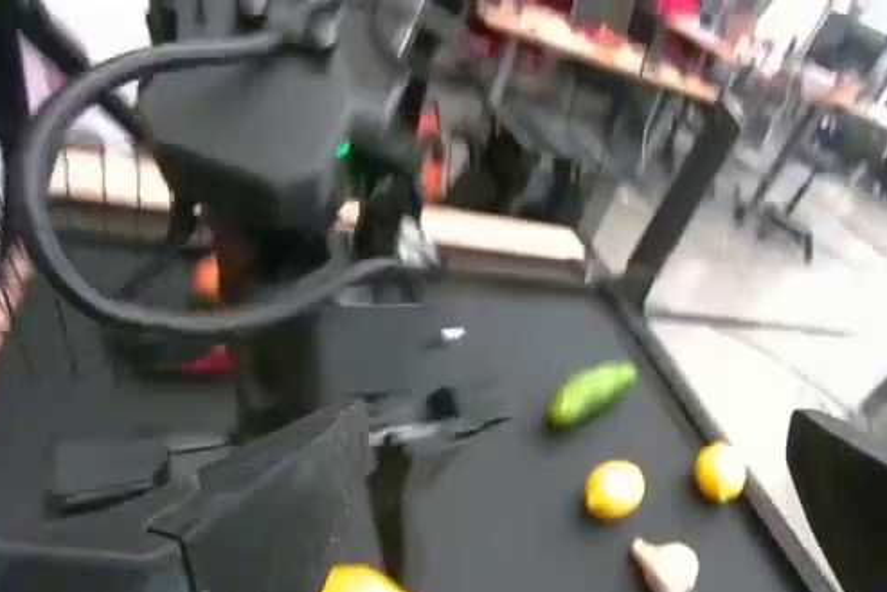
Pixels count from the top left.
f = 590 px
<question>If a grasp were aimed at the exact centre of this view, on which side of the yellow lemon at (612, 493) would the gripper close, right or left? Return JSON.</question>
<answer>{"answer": "left"}</answer>
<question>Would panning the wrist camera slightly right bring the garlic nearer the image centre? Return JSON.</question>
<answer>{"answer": "yes"}</answer>
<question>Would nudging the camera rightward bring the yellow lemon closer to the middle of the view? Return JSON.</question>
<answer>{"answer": "yes"}</answer>
